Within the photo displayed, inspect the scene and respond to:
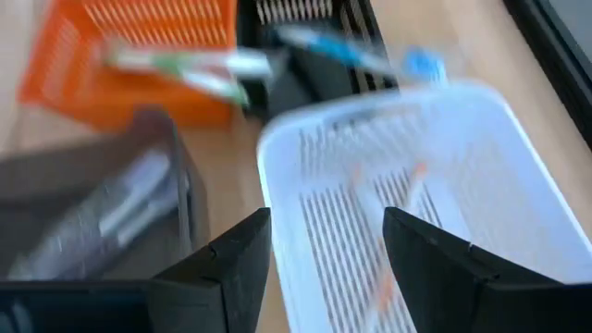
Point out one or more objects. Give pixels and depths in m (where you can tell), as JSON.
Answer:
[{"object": "green toothbrush", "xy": [185, 64], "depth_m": 0.220}, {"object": "orange tray", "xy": [139, 92]}, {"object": "blue toothbrush", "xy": [351, 51], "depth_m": 0.223}]

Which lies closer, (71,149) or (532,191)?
(532,191)

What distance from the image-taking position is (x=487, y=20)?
1.008 ft

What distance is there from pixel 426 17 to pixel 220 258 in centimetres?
33.7

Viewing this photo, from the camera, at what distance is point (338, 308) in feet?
0.667

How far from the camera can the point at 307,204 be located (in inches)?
9.15

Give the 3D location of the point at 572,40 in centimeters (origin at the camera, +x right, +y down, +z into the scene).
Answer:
(25.5, -11.8, 27.5)

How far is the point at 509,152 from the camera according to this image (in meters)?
0.173

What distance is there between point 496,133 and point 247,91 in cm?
15.7

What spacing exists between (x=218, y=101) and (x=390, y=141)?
128 mm

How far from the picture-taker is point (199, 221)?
0.202 m

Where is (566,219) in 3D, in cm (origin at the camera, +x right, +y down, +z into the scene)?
(13.4, 2.6, 14.8)

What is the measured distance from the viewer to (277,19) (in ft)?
0.986

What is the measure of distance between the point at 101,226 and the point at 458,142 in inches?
9.99

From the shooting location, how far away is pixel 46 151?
9.74 inches

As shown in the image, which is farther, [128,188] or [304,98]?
[304,98]

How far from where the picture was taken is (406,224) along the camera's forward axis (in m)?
0.088

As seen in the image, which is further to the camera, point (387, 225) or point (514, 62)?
point (514, 62)
